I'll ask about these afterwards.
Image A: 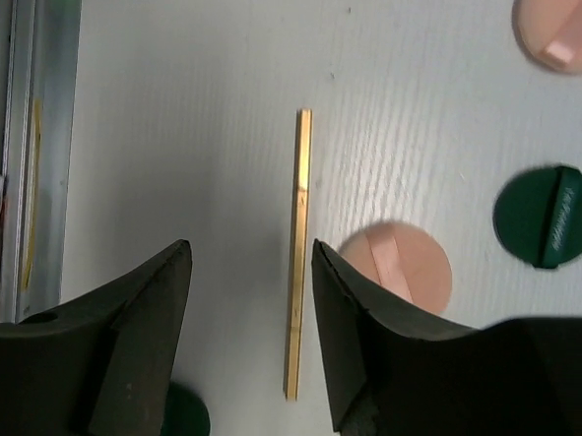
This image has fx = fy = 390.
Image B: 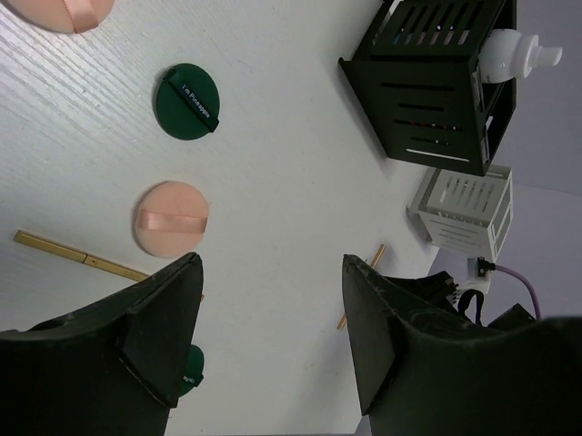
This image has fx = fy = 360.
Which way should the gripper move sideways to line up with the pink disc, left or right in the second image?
Left.
